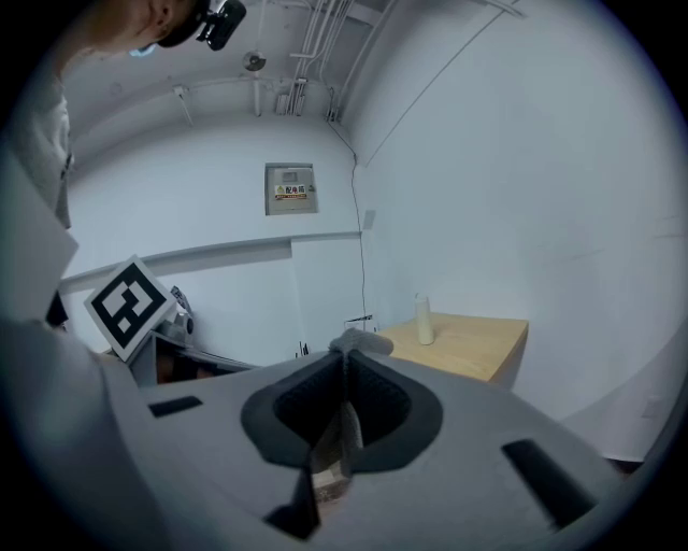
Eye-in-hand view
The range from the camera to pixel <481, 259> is 2.2 ft.
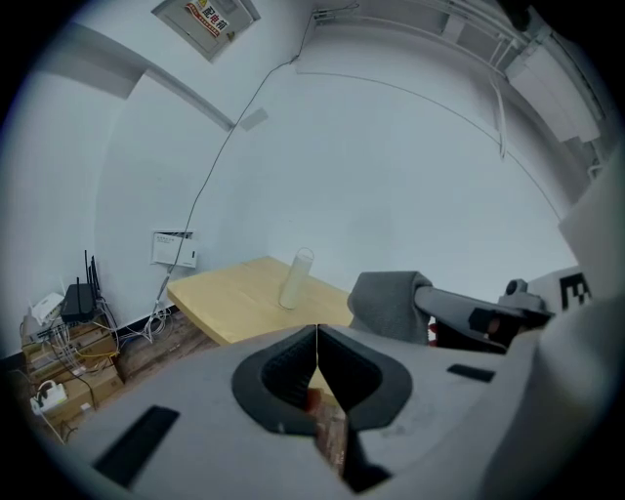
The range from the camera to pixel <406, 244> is 2.3 ft.
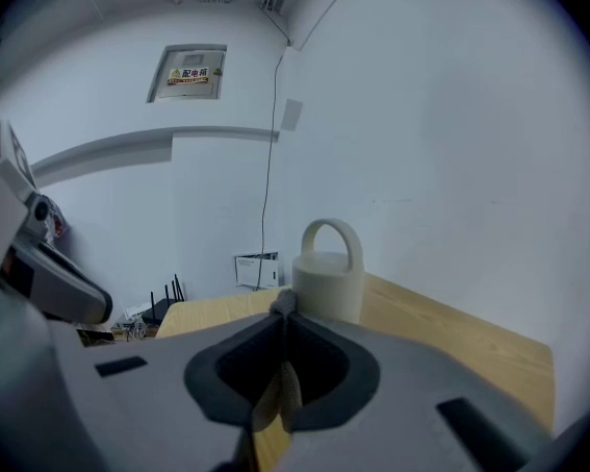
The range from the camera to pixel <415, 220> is 1.2 ft.
